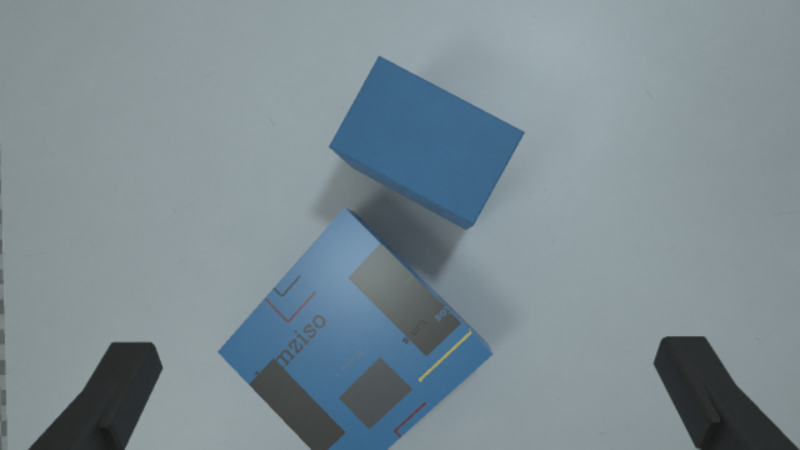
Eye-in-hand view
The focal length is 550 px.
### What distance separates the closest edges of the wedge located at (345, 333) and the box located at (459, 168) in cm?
2.1 centimetres

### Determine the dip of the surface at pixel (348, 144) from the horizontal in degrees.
0 deg

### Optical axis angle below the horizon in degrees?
85 deg

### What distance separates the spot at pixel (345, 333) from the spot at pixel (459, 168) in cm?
11.1 centimetres

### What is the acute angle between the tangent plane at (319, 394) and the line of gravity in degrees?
74 deg

